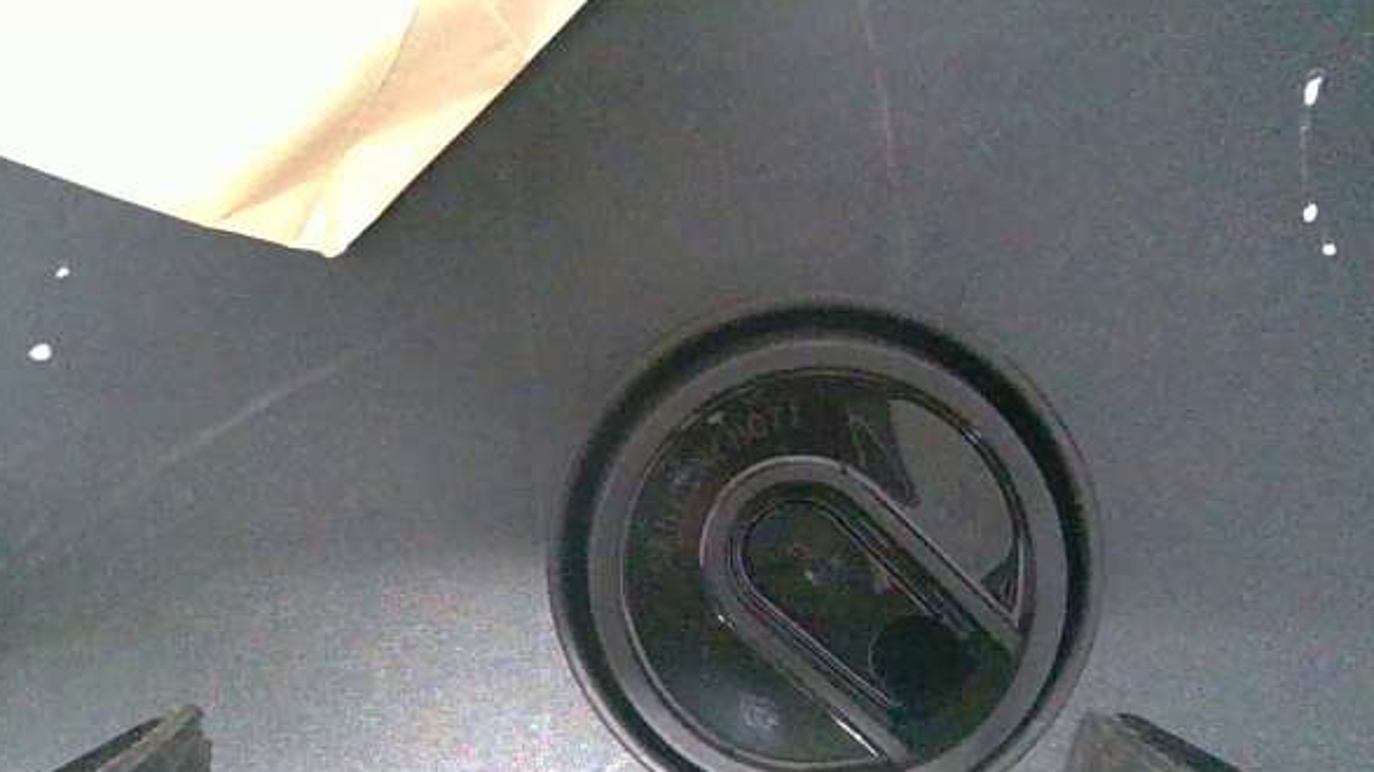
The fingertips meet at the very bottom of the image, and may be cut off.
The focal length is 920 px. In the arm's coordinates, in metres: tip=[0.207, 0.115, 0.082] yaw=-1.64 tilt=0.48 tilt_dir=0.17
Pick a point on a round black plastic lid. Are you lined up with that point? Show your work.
Round black plastic lid: at (825, 543)
Going straight down, the gripper lands at: (678, 667)
Gap right in the image: about 0.022 m
Gap up in the image: about 0.020 m
Image right, in the arm's axes = (cos(yaw), sin(yaw)) = (cos(-1.64), sin(-1.64)) = (-0.069, -0.998)
Image up, in the arm's axes = (-sin(yaw), cos(yaw)) = (0.998, -0.069)
Move = gap right * image right + gap up * image up = 0.022 * (-0.069, -0.998) + 0.020 * (0.998, -0.069) = (0.018, -0.023) m
Target = tip + move = (0.207, 0.115) + (0.018, -0.023) = (0.225, 0.092) m
Length of the move = sqrt(0.018^2 + (-0.023)^2) = 0.029 m
Lined up (within 0.02 m)? 0.029 >= 0.02, so no
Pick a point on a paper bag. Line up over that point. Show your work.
Paper bag: at (246, 59)
Going straight down, the gripper lands at: (678, 667)
Gap right in the image: about -0.054 m
Gap up in the image: about 0.085 m
Image right, in the arm's axes = (cos(yaw), sin(yaw)) = (cos(-1.64), sin(-1.64)) = (-0.069, -0.998)
Image up, in the arm's axes = (-sin(yaw), cos(yaw)) = (0.998, -0.069)
Move = gap right * image right + gap up * image up = -0.054 * (-0.069, -0.998) + 0.085 * (0.998, -0.069) = (0.089, 0.048) m
Target = tip + move = (0.207, 0.115) + (0.089, 0.048) = (0.296, 0.163) m
Length of the move = sqrt(0.089^2 + 0.048^2) = 0.101 m
Already lined up (within 0.02 m)? 0.101 >= 0.02, so no
